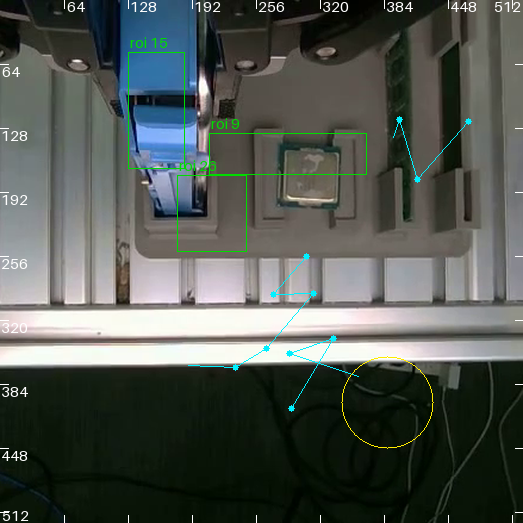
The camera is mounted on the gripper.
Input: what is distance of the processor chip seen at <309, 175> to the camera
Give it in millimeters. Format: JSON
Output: {"result_mm": 274}
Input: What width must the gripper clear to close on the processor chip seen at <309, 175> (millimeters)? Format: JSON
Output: {"result_mm": 36}
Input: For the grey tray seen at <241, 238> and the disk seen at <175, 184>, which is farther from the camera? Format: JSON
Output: {"result": "grey tray"}
